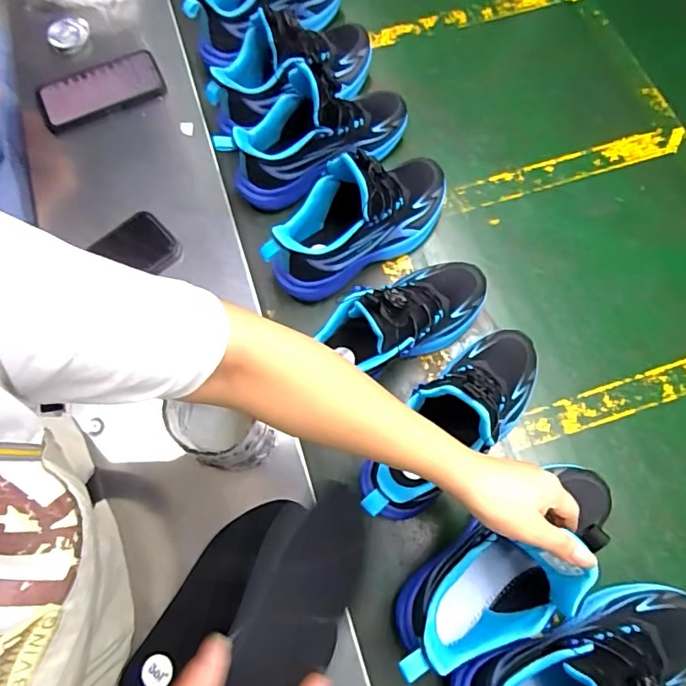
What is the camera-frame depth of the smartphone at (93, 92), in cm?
68.7
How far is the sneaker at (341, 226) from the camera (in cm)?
57.5
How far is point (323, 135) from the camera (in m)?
0.563
